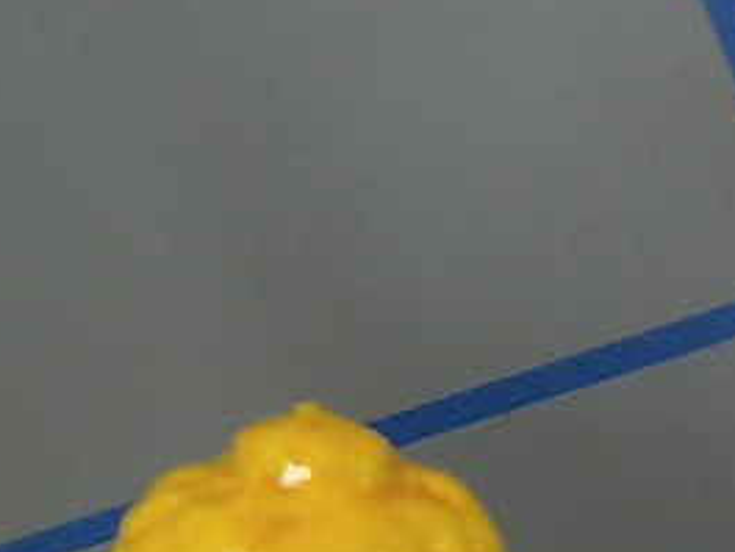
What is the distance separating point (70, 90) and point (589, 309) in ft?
0.579

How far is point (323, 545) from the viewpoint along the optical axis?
0.475 feet

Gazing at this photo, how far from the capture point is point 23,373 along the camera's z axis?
0.417 meters

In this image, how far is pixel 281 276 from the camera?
16.08 inches

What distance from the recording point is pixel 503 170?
0.401 m

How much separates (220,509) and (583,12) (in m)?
0.280

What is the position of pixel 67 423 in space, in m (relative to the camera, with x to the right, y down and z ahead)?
(-0.098, 0.048, 0.417)

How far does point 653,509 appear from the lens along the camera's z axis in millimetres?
403

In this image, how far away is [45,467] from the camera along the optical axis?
0.418 m

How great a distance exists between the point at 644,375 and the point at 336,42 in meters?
0.136

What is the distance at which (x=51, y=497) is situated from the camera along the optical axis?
1.374ft

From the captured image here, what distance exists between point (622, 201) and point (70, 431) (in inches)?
7.40

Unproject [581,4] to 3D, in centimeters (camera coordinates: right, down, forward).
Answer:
(6.4, -8.2, 39.6)

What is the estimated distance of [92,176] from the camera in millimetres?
411

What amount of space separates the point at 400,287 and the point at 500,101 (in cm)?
6.5

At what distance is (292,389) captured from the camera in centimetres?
41.0

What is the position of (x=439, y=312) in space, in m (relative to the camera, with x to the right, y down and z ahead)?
(0.022, 0.011, 0.405)
